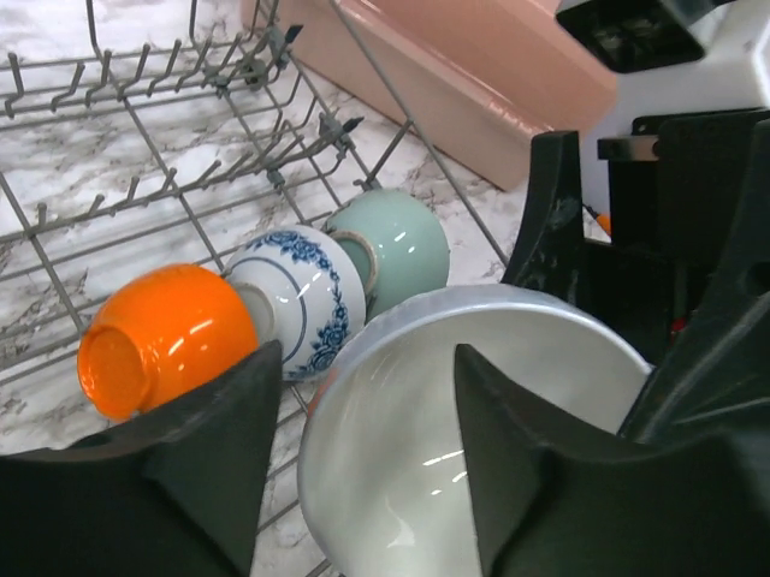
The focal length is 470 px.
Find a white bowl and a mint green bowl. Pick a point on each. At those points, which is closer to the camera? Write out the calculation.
White bowl: pixel (297, 283), depth ≈ 30.7 cm
Mint green bowl: pixel (389, 233), depth ≈ 35.5 cm
Comparison: 30.7 < 35.5
Closer: white bowl
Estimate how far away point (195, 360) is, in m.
0.266
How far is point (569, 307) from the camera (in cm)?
13.7
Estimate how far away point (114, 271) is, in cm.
38.6
